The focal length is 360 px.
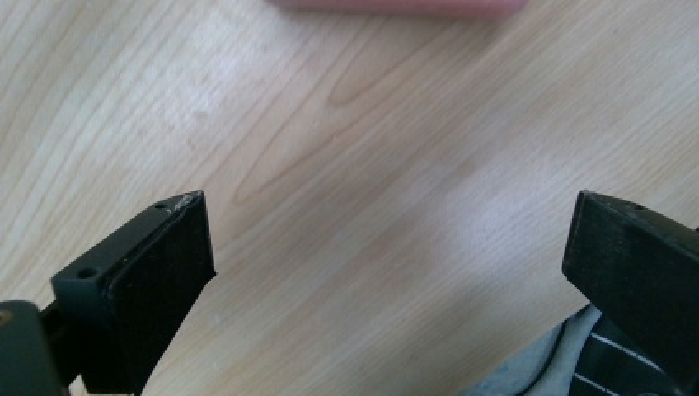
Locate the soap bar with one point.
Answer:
(396, 5)

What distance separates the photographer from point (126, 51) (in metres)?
0.118

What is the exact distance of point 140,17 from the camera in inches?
4.54

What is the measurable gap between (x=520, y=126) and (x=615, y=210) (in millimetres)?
64

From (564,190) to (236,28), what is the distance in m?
0.127

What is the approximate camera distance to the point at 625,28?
0.376 ft

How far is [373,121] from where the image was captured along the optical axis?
124 millimetres

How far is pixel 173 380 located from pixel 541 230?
0.167 metres

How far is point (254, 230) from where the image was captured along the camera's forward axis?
0.446 ft

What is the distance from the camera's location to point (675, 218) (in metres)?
0.131

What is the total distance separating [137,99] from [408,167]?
97 mm

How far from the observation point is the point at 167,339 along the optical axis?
0.236 ft

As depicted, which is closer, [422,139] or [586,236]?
[586,236]

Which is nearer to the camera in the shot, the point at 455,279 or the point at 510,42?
the point at 510,42

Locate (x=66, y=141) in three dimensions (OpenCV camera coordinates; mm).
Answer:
(-102, -21, 127)

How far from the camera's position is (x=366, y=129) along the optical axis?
0.409 ft

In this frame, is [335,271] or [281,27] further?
[335,271]

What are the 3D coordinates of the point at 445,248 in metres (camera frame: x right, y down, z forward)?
(0.037, 0.019, 0.136)
